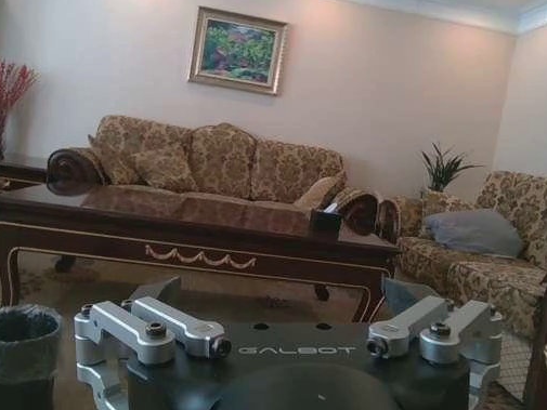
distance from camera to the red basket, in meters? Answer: There isn't a red basket in this view.
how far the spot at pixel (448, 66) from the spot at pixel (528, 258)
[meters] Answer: 2.26 m
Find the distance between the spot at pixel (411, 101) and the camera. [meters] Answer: 3.92 m
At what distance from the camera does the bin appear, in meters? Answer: 1.04 m
